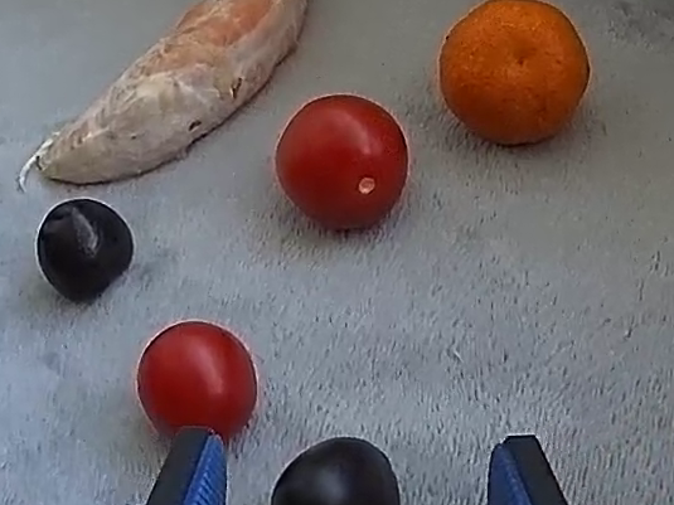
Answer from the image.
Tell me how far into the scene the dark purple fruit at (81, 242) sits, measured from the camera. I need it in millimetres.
182
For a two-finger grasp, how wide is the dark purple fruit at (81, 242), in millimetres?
24
